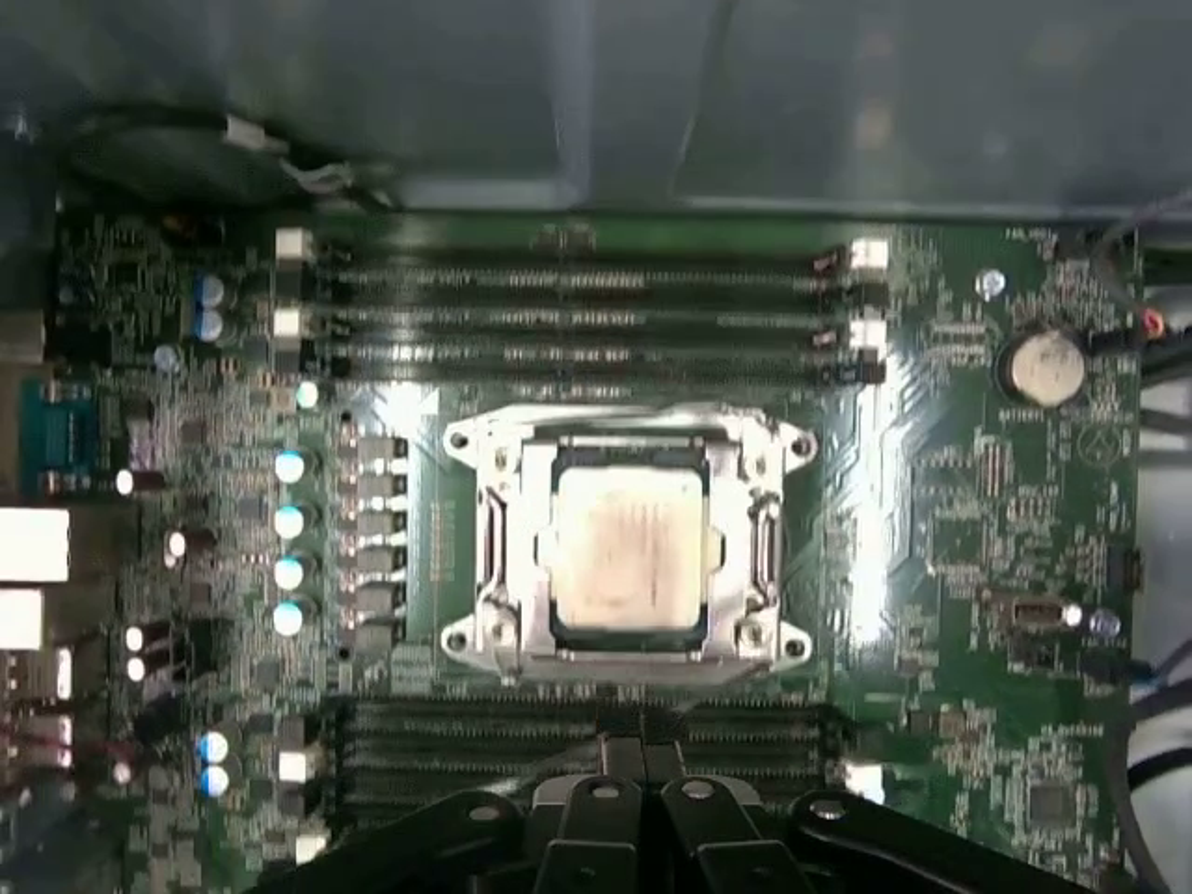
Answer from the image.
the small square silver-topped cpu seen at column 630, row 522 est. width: 40 millimetres.
